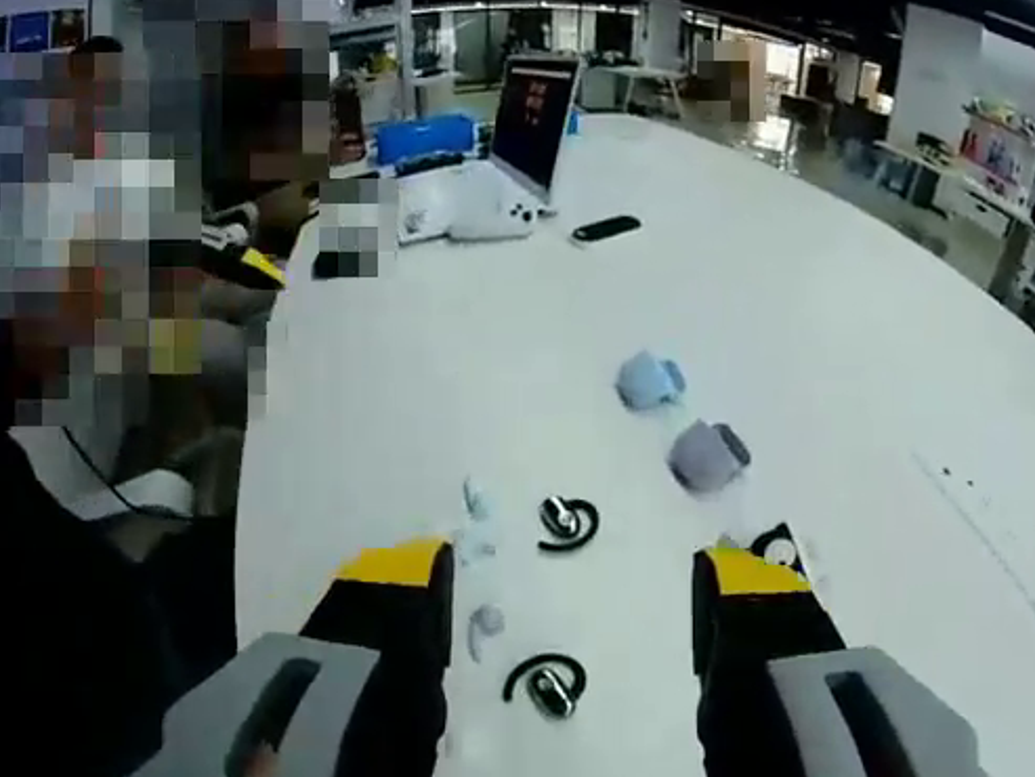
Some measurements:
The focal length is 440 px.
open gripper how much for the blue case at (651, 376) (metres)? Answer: 0.059 m
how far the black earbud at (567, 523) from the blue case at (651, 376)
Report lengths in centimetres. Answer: 14.9 cm
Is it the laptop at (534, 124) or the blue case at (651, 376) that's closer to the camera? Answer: The blue case
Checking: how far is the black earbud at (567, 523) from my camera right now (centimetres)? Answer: 27.7 cm
